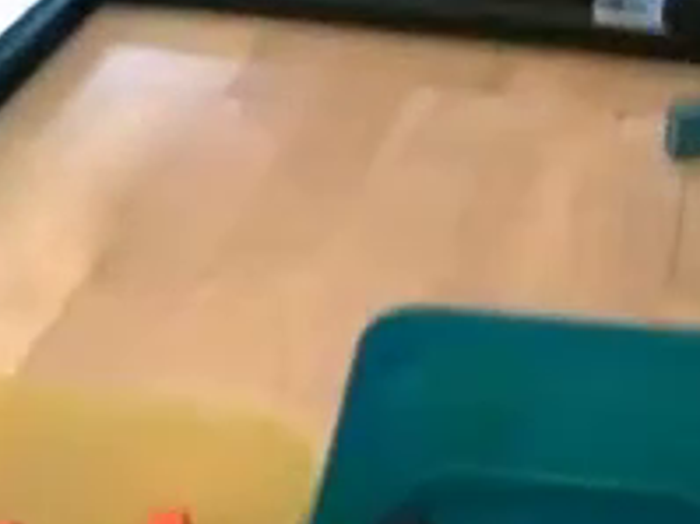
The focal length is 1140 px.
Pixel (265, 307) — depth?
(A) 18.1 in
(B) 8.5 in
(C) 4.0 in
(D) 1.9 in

A

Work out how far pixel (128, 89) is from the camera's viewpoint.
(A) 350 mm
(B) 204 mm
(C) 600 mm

C

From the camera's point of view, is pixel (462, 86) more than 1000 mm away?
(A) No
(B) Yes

A

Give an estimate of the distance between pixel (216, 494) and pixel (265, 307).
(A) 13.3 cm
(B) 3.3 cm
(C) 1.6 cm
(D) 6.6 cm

A

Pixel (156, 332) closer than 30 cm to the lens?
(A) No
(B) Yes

A

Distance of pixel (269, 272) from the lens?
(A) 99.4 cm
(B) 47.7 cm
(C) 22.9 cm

B

